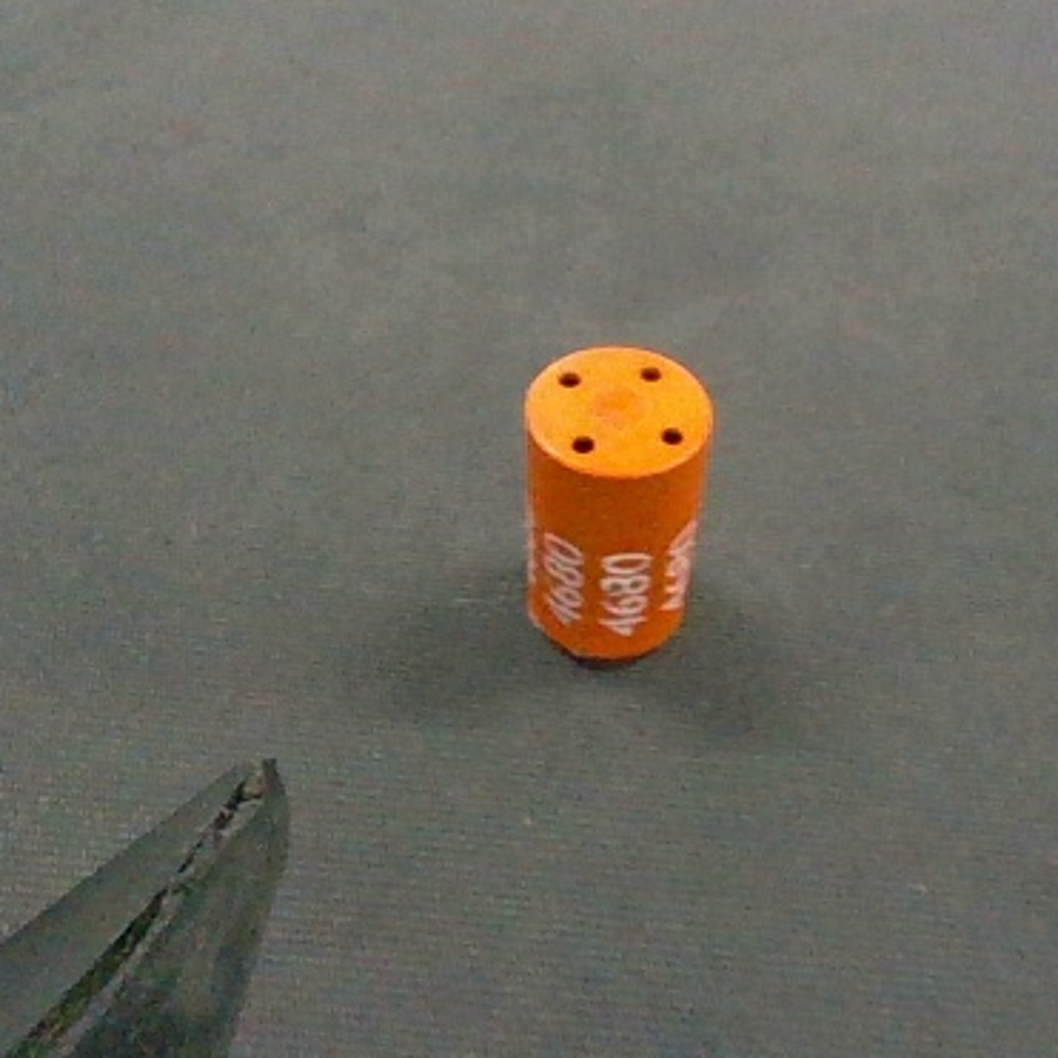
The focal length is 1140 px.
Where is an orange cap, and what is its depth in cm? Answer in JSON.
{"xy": [620, 417], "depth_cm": 26.4}
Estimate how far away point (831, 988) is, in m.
0.253
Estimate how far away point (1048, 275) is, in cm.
46.2
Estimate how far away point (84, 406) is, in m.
0.361
